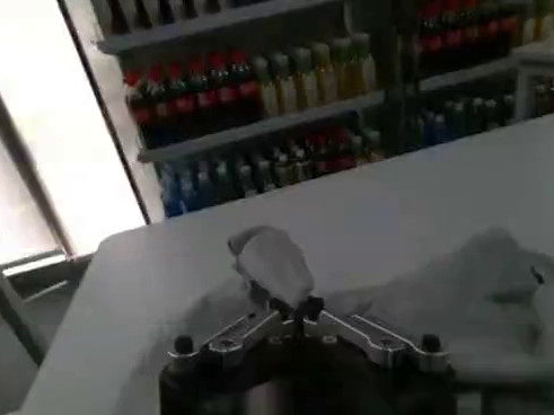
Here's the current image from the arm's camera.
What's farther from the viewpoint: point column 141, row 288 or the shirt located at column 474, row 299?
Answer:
point column 141, row 288
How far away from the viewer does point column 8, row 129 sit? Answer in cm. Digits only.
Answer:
170
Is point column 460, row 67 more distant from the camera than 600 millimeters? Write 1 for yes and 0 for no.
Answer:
1
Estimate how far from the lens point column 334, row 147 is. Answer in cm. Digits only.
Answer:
138
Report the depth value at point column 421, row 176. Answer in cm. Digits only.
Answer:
53
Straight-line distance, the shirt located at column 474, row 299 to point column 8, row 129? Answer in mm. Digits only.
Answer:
2032
